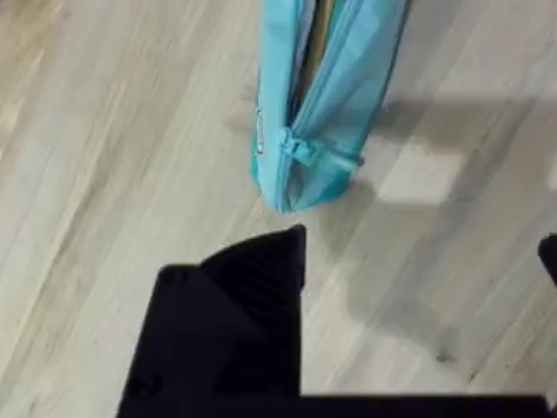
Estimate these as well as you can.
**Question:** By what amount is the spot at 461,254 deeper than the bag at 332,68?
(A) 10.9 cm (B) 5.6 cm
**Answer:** (B) 5.6 cm

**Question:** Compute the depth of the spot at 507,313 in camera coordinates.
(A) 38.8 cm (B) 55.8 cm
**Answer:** (A) 38.8 cm

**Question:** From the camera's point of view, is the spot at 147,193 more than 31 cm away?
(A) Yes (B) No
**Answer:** (A) Yes

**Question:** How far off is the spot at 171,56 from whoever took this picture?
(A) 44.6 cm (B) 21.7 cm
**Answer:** (A) 44.6 cm

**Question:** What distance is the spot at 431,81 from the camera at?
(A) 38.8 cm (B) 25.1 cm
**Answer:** (A) 38.8 cm

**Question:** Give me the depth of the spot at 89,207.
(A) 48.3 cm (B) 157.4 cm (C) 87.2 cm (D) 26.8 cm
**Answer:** (A) 48.3 cm

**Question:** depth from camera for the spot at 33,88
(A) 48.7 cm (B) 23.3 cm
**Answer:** (A) 48.7 cm

